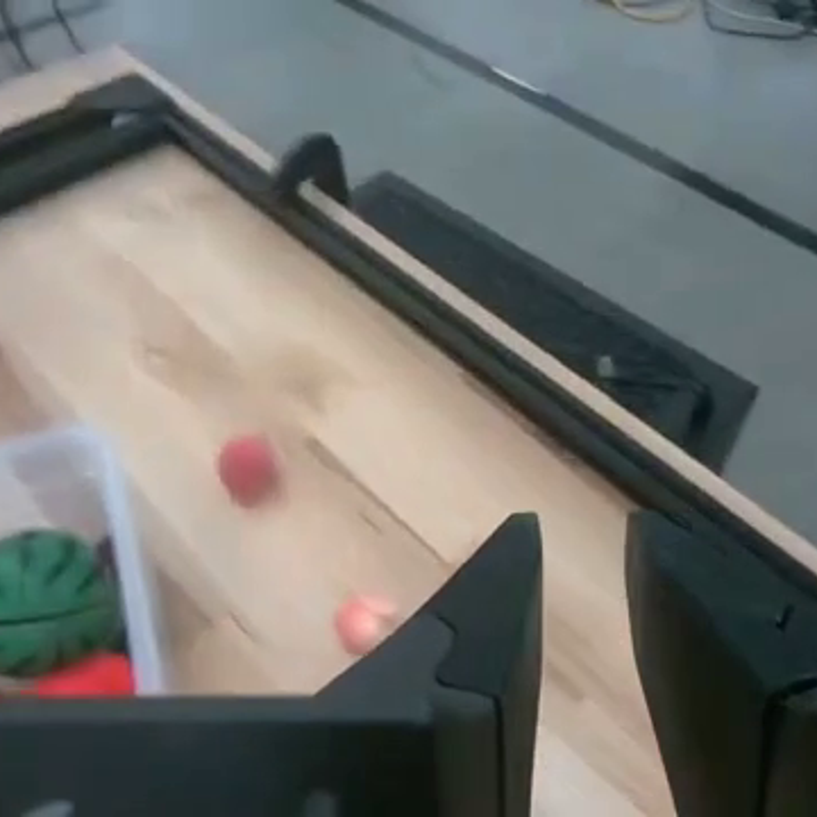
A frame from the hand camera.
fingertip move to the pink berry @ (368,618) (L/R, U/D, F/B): 8 centimeters left, 15 centimeters down, 18 centimeters forward
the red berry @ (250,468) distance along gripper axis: 25 centimeters
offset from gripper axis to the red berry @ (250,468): 15 centimeters left, 11 centimeters down
